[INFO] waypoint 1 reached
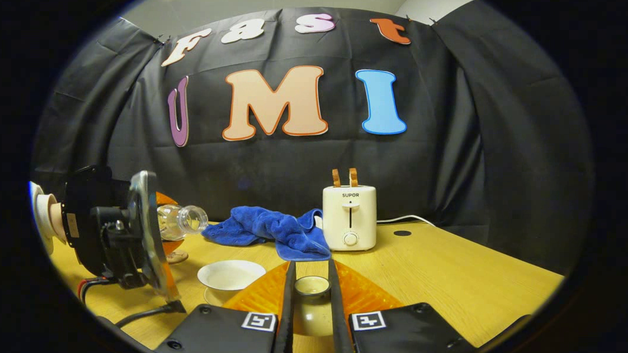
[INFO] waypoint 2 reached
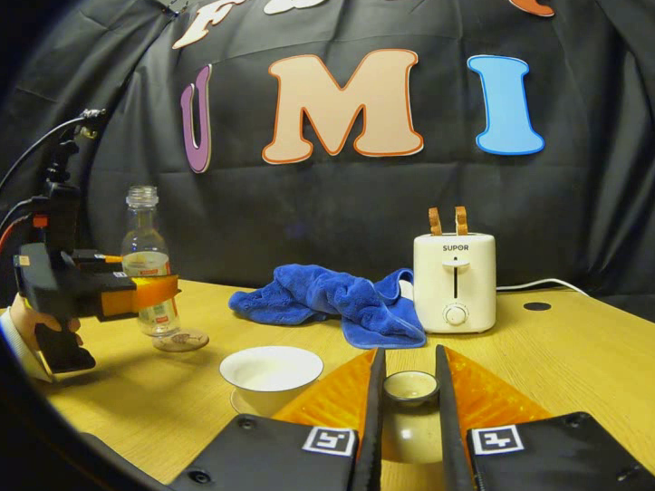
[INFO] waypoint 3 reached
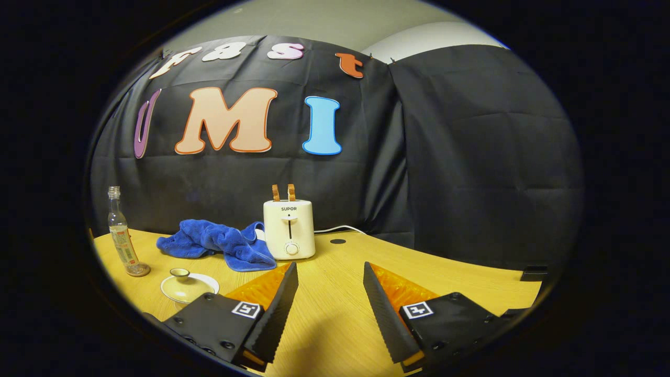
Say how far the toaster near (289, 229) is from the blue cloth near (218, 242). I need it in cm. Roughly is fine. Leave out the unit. 20
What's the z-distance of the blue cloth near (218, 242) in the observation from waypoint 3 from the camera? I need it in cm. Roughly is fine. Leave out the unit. 34
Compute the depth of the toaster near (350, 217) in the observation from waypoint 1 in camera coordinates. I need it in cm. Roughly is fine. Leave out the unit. 42
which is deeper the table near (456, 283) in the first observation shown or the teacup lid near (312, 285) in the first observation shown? table
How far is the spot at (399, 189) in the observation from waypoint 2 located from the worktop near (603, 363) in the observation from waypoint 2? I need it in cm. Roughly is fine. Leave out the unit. 56
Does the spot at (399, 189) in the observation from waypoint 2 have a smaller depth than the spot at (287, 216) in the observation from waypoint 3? nope
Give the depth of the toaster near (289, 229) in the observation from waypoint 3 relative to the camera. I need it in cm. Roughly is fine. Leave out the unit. 40
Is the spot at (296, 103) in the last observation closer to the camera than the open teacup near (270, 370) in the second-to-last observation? nope
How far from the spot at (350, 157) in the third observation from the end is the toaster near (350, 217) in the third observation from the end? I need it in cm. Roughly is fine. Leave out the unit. 31
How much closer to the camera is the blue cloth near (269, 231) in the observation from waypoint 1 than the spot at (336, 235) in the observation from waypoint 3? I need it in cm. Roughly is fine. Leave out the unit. 23
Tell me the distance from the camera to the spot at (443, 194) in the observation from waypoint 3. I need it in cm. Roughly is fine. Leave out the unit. 61
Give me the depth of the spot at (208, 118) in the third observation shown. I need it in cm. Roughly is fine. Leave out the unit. 48
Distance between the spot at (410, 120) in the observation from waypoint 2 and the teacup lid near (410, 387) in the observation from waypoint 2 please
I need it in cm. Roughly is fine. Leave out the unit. 66
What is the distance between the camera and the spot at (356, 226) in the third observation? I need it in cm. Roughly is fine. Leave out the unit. 75
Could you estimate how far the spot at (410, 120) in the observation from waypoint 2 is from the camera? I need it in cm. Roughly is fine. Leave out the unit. 61
